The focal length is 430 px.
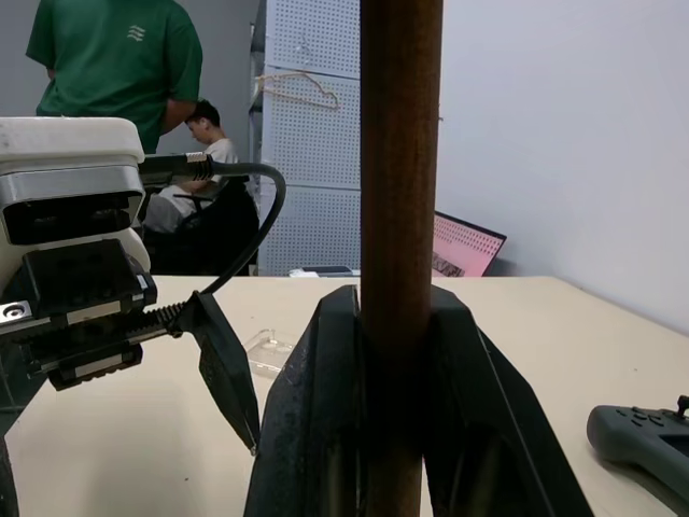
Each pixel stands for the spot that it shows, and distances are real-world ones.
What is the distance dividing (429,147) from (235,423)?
13.4 cm

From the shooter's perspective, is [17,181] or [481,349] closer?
[481,349]

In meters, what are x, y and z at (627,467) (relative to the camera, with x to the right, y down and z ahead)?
(0.223, 0.162, 0.325)

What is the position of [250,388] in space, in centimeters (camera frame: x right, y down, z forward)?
(-3.3, 4.8, 15.7)

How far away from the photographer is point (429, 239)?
6.8 cm

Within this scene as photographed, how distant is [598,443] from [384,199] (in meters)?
0.363

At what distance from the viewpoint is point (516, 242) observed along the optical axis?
0.936 m

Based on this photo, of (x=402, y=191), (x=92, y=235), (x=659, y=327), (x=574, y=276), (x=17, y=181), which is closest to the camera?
(x=402, y=191)

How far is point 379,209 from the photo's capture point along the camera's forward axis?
0.066 m

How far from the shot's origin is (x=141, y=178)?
15.5 centimetres

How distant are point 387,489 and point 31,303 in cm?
13.4

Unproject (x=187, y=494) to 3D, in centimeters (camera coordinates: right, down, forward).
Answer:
(-9.3, 14.5, 25.9)

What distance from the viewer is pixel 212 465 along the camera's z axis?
28.4cm

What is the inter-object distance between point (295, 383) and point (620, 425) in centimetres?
35.4

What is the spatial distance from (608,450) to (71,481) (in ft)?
1.241

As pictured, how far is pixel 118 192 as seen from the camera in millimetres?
141

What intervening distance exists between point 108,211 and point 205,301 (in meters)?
0.056

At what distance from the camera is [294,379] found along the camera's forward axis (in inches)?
2.58

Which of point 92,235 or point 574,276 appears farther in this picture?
point 574,276

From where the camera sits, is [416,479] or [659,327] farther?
[659,327]

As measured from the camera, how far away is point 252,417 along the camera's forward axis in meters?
0.151

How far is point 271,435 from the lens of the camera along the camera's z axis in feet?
0.195

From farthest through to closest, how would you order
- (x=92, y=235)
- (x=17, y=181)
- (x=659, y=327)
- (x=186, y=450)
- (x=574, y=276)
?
(x=574, y=276)
(x=659, y=327)
(x=186, y=450)
(x=92, y=235)
(x=17, y=181)
